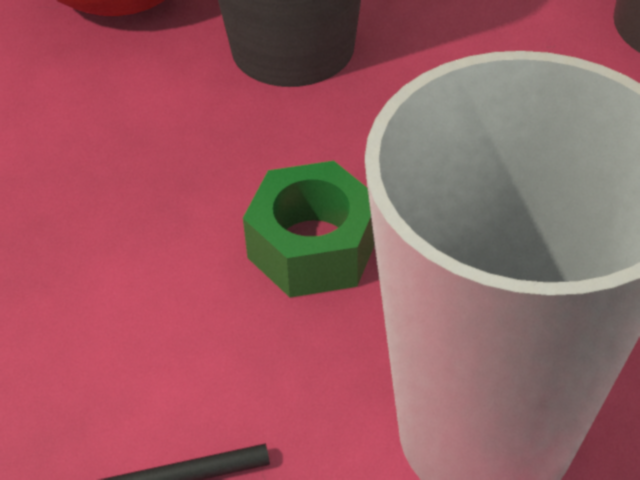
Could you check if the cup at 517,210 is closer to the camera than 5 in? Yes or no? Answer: No.
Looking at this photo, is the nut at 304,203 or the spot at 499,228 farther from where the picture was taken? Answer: The nut at 304,203.
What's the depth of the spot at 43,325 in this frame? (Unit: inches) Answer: Approximately 13.6 in.
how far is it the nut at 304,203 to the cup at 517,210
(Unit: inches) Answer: Approximately 3.8 in.
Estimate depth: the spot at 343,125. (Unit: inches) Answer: Approximately 15.8 in.
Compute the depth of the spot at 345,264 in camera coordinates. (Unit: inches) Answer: Approximately 13.4 in.
